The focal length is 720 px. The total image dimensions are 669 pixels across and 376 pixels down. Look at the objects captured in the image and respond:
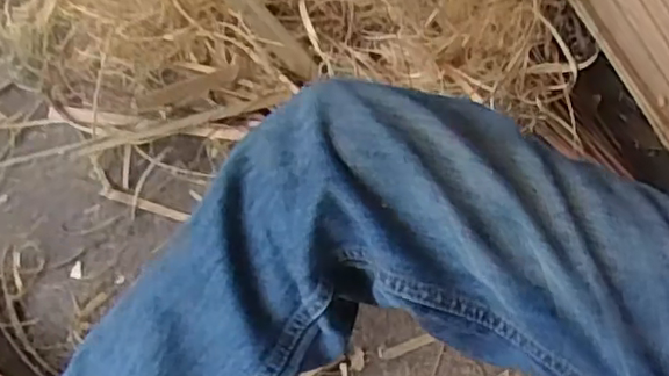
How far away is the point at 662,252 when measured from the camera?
15.99 inches

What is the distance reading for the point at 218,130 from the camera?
2.664 feet

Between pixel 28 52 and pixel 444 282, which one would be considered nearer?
pixel 444 282

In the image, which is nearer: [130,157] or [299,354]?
[299,354]

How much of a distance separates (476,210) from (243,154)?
0.15m

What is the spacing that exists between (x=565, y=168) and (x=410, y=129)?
9.9 centimetres

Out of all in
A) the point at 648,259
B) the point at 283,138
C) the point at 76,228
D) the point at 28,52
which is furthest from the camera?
the point at 28,52

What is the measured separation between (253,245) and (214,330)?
6.3 cm

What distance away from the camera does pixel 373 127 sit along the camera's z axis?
0.43m

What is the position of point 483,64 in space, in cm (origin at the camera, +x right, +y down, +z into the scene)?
(16.7, -13.7, 79.3)

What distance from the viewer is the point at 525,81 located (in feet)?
2.47

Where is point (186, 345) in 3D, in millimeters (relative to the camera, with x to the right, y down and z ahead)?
(-93, 104, 493)

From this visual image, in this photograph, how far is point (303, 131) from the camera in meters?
0.45

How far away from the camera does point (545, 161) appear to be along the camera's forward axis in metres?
0.43

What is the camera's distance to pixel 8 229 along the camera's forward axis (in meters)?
0.82

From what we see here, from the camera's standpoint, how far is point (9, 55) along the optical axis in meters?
0.94

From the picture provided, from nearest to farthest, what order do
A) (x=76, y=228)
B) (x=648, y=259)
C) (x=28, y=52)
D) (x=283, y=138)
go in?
(x=648, y=259) → (x=283, y=138) → (x=76, y=228) → (x=28, y=52)

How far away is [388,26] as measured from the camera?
806 millimetres

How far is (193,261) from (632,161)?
0.50 metres

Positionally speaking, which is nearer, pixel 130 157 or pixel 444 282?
pixel 444 282

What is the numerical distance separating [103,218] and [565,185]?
1.777ft

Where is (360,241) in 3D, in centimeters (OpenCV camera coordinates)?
(1.8, 3.3, 44.2)

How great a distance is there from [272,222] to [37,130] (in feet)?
1.76
